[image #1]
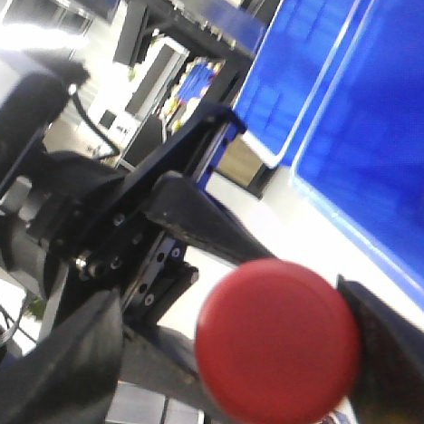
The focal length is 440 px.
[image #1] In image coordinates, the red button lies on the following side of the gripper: right.
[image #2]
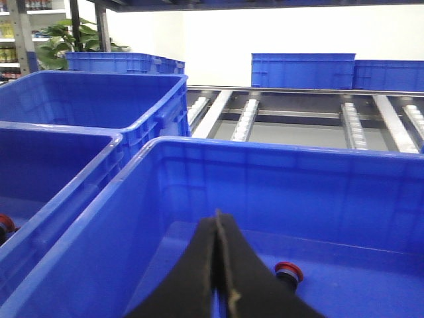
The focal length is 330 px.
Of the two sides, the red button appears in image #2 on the right.
